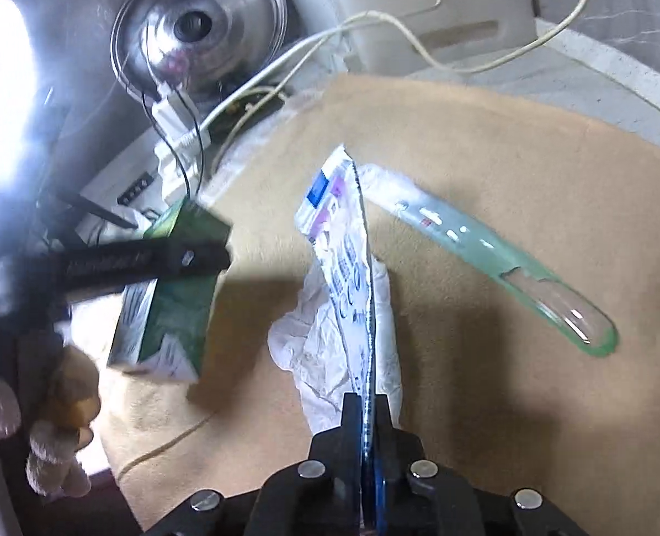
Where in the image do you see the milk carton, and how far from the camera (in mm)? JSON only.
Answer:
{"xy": [169, 305], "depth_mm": 164}

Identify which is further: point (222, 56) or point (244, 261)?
point (222, 56)

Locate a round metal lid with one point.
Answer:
[201,35]

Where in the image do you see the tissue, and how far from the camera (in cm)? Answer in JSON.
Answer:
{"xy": [317, 344], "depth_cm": 18.5}

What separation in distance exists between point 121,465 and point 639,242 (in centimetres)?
37.7

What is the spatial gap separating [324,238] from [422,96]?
245mm

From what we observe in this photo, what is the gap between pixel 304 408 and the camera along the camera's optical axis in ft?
0.565

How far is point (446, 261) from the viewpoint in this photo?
194 mm

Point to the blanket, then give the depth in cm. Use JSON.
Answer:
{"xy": [632, 371], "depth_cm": 11.1}

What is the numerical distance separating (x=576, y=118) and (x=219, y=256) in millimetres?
306

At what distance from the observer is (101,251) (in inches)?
4.51

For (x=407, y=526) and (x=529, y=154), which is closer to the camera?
(x=407, y=526)

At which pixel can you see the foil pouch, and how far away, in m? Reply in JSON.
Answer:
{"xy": [345, 260], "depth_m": 0.132}

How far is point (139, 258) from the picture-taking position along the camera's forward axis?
0.425 feet

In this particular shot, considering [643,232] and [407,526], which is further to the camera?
[643,232]

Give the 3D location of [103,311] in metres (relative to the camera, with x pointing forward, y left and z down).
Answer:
(0.320, 0.258, 0.040)

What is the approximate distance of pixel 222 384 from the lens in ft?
0.663

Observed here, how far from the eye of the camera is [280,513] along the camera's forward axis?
0.186 feet

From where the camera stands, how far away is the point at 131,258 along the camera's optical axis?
0.412 ft

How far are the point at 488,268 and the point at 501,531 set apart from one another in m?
0.152

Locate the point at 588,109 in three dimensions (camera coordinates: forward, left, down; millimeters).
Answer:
(248, -258, -178)

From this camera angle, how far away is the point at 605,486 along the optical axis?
8.6cm

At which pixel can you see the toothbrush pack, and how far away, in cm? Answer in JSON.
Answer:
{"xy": [494, 256], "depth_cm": 18.3}
